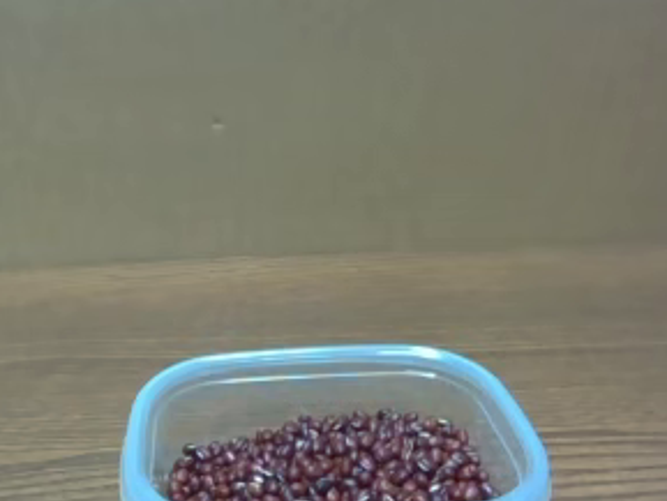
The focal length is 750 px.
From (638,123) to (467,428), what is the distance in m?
0.395

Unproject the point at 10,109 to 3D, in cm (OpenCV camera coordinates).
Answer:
(-25.0, -11.0, 55.4)

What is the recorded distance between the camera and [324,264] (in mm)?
617

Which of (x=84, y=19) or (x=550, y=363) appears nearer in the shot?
(x=550, y=363)

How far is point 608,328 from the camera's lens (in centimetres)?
53.1

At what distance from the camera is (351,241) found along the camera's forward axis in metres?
0.644

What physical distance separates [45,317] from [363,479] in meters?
0.314

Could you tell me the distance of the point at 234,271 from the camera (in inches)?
23.71

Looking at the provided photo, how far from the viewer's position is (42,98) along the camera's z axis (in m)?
0.554

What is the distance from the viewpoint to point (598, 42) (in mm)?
613

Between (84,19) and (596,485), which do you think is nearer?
(596,485)

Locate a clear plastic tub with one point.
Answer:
(333, 488)

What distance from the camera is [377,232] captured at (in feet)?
2.113

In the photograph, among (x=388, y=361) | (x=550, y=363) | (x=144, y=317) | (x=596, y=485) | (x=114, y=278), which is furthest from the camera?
(x=114, y=278)

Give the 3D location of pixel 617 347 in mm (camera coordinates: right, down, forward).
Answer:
(176, 63, 508)

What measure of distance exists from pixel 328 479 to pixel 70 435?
0.171 meters

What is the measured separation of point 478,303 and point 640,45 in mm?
237

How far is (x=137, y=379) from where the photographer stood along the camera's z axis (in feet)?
1.471
